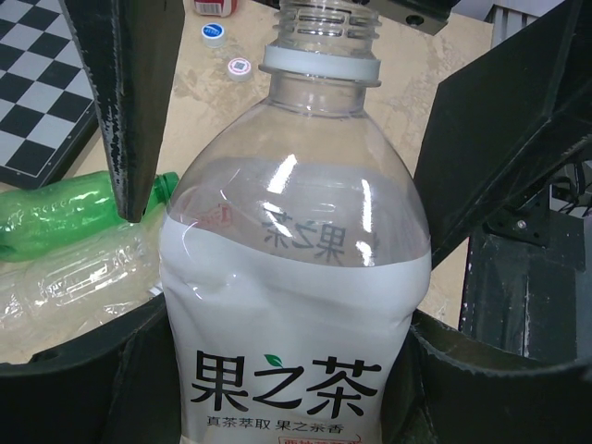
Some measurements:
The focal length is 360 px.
What is the depth value of the spot at pixel (470, 123)?
(A) 5 cm (B) 11 cm

(B) 11 cm

What is the depth value of the spot at pixel (391, 166)?
(A) 6 cm (B) 4 cm (C) 9 cm

(C) 9 cm

What is the depth value of the spot at pixel (326, 354)?
(A) 3 cm (B) 9 cm (C) 6 cm (D) 4 cm

(B) 9 cm

What is the depth value of the spot at pixel (496, 340)?
(A) 9 cm (B) 34 cm (C) 14 cm (D) 22 cm

(B) 34 cm

